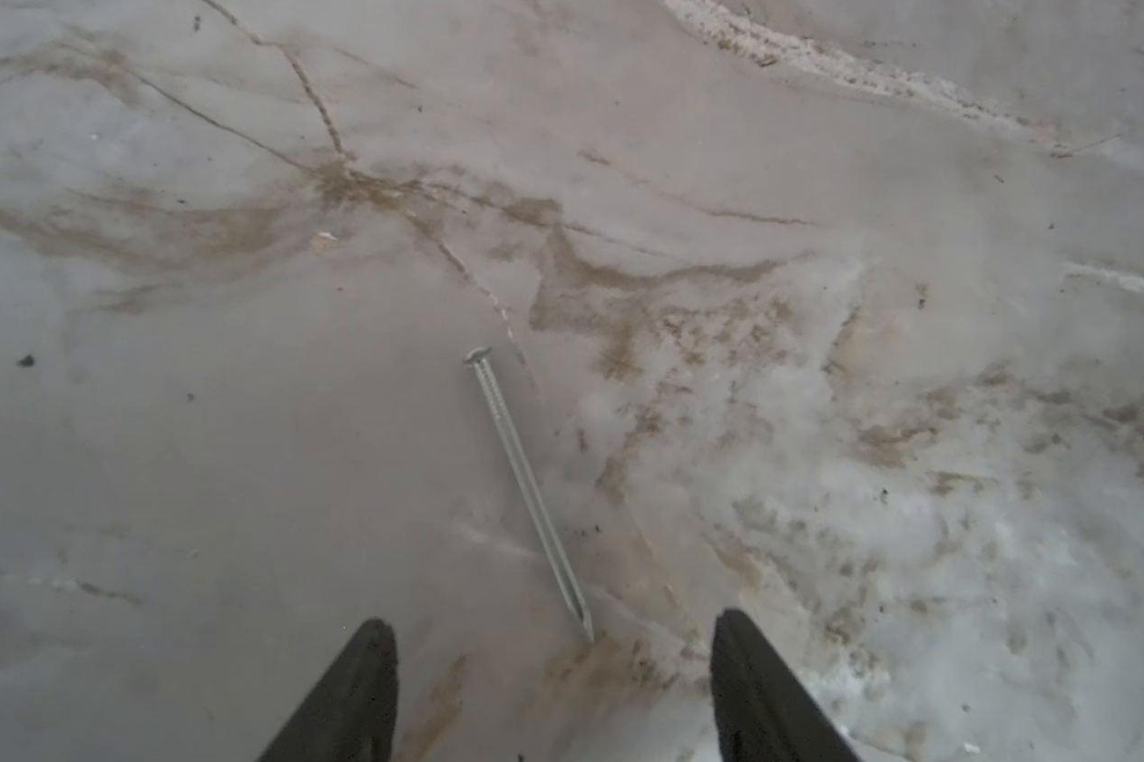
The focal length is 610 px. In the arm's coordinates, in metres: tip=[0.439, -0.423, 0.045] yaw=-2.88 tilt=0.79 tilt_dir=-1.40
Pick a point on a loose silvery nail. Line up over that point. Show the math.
Loose silvery nail: at (527, 488)
Spot straight below the gripper: (539, 615)
Gap right in the picture ≈ -0.003 m
Gap up in the picture ≈ 0.024 m
Picture right, in the arm's axes = (cos(yaw), sin(yaw)) = (cos(-2.88), sin(-2.88)) = (-0.966, -0.259)
Picture up, in the arm's axes = (-sin(yaw), cos(yaw)) = (0.259, -0.966)
Move = gap right × picture right + gap up × picture up = -0.003 × (-0.966, -0.259) + 0.024 × (0.259, -0.966) = (0.009, -0.022) m
Goal = tip + move = (0.439, -0.423) + (0.009, -0.022) = (0.448, -0.445) m
Length of the move = √(0.009² + (-0.022)²) = 0.024 m
Lined up before moving (within 0.02 m)? 0.024 ≥ 0.02, so no
